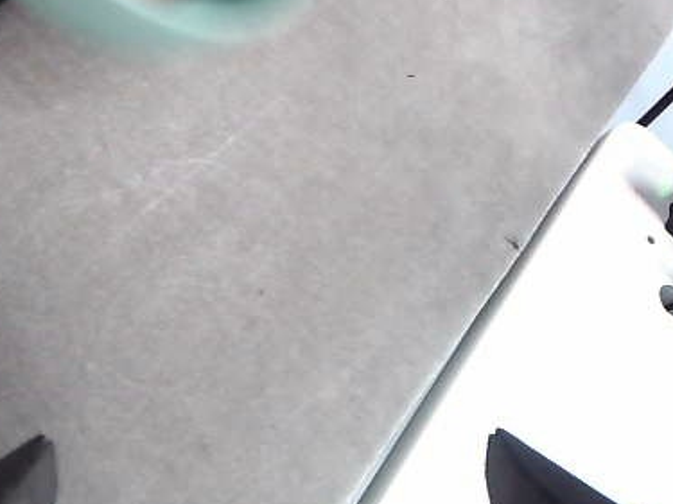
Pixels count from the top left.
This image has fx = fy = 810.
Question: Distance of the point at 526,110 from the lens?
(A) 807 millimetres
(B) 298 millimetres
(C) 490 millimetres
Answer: (C) 490 millimetres

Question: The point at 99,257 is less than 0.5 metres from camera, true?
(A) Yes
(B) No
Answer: (A) Yes

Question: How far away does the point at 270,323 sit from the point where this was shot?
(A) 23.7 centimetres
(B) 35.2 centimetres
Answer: (B) 35.2 centimetres

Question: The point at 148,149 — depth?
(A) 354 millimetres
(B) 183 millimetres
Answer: (A) 354 millimetres

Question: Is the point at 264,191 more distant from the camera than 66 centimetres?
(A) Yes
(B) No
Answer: (B) No

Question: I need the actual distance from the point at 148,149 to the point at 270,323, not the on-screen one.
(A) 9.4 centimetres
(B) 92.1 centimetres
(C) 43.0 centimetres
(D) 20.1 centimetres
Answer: (A) 9.4 centimetres

